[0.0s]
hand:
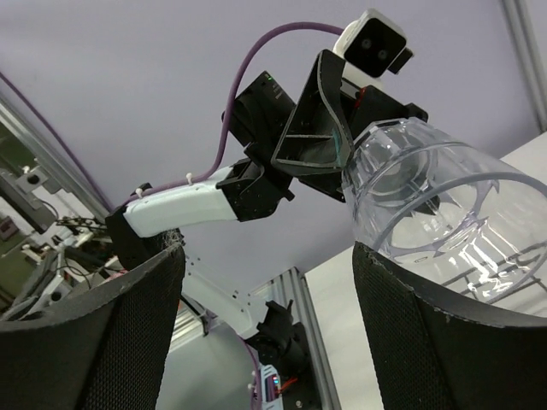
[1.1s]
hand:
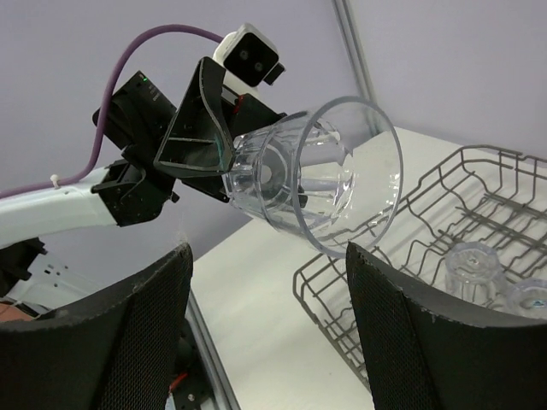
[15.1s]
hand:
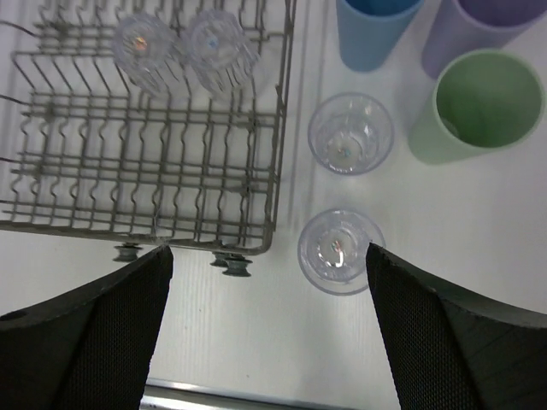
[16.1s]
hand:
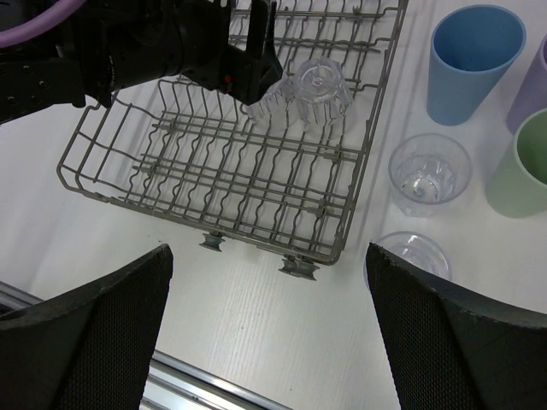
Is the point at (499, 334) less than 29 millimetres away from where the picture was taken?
no
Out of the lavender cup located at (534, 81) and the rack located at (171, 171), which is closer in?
Should be the lavender cup.
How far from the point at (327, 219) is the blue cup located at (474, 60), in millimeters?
About 265 millimetres, straight-line.
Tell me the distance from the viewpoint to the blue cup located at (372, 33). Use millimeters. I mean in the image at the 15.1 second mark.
That's 316 millimetres.
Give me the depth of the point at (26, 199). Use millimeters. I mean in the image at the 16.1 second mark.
Roughly 626 millimetres.
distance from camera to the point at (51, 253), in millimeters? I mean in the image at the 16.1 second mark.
I'd estimate 573 millimetres.
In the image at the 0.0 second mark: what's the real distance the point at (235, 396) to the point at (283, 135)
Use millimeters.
roughly 620 millimetres
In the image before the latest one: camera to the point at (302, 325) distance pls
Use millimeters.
Approximately 402 millimetres.
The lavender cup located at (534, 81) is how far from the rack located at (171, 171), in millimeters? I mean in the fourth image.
Straight line: 489 millimetres.
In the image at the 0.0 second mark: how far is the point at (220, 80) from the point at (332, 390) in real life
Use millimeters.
Estimated: 646 millimetres.
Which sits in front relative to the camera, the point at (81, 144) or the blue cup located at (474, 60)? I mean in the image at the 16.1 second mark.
Looks like the blue cup located at (474, 60).
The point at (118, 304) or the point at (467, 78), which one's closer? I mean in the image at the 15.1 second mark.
It looks like the point at (118, 304) is nearer.
